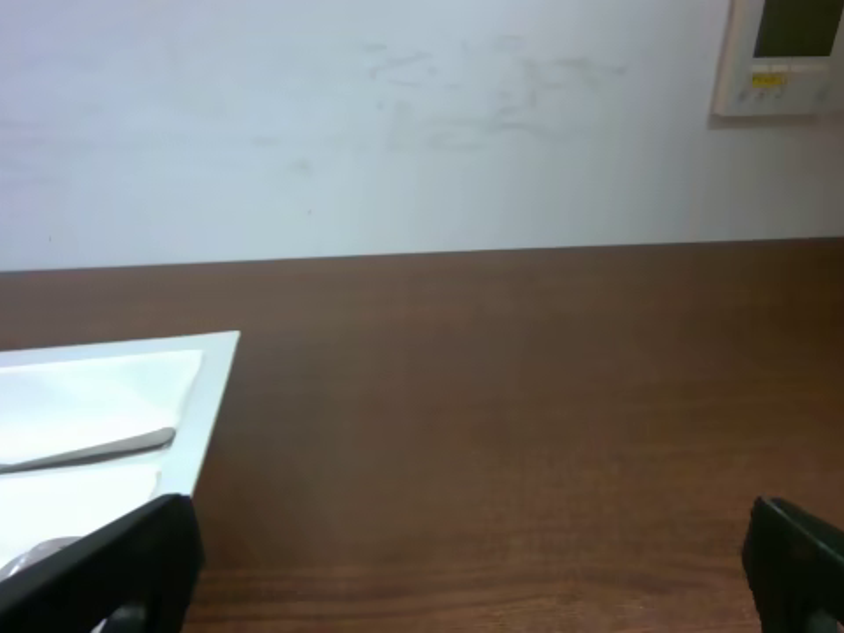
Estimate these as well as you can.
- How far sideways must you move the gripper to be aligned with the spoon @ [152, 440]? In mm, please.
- 198 mm to the left.
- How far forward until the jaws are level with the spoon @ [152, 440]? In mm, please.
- Roughly 217 mm.
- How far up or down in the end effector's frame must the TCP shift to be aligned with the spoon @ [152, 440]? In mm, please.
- 148 mm down.
